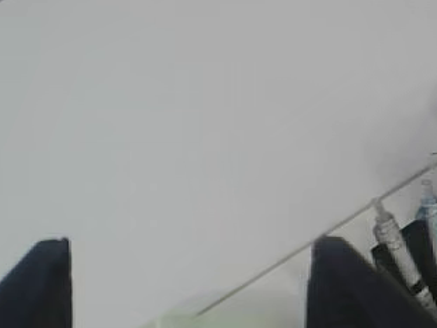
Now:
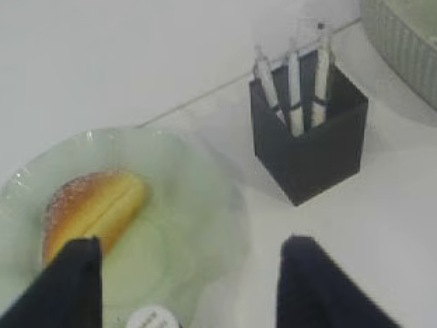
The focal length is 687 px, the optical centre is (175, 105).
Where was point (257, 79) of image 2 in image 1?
[381, 244]
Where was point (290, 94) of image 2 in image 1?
[436, 260]
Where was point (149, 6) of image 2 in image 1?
[229, 123]
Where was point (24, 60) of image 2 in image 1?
[85, 209]
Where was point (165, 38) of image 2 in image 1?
[253, 164]
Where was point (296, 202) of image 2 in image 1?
out of view
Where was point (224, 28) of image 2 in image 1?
[327, 144]
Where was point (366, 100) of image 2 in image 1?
out of view
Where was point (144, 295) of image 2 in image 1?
out of view
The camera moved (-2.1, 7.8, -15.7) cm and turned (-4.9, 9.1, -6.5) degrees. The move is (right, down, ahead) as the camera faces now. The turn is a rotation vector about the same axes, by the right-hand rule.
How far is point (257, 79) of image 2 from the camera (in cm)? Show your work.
In image 1: (381, 244)
Lens distortion: small
With the camera's turn undone = (381, 244) rotated by (4.9, -9.1, 6.5) degrees = (252, 196)
Parallax in y = 196 − 79 = 117 px
Pixels from centre = 196 − 105 = 91 px
Depth = (focal length × move down − pixels from centre × move ahead) / parallax = (687 × 7.8 − 91 × (-15.7)) / 117 = (5358.6 − (-1428.7)) / 117 = 6787.3 / 117 = 58.0 cm
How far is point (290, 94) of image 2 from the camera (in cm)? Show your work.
In image 1: (436, 260)
Lens distortion: small
With the camera's turn undone = (436, 260) rotated by (4.9, -9.1, 6.5) degrees = (300, 215)
Parallax in y = 215 − 94 = 121 px
Pixels from centre = 215 − 105 = 110 px
Depth = (focal length × move down − pixels from centre × move ahead) / parallax = (687 × 7.8 − 110 × (-15.7)) / 121 = (5358.6 − (-1727)) / 121 = 7085.6 / 121 = 58.6 cm
